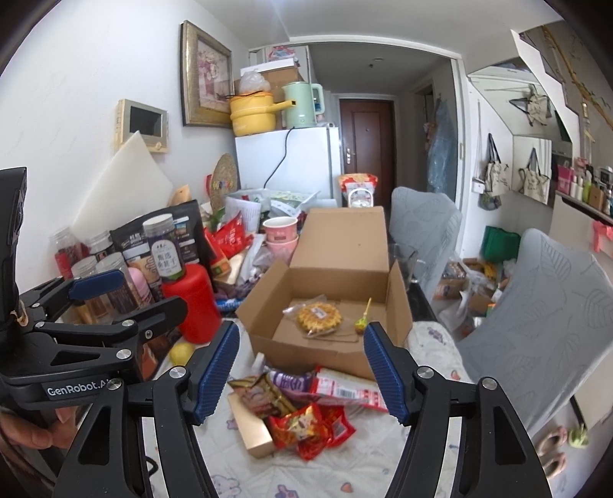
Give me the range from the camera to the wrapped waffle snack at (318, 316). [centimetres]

Roughly 46.4 centimetres from the viewpoint.

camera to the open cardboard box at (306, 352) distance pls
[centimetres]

Around 32.6 centimetres.

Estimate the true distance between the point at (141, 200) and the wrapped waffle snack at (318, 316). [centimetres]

I get 55.4 centimetres.

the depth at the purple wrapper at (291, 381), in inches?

Approximately 12.4 inches.

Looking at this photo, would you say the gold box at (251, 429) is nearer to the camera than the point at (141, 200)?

Yep

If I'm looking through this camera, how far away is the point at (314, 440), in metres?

Looks like 0.244 metres.

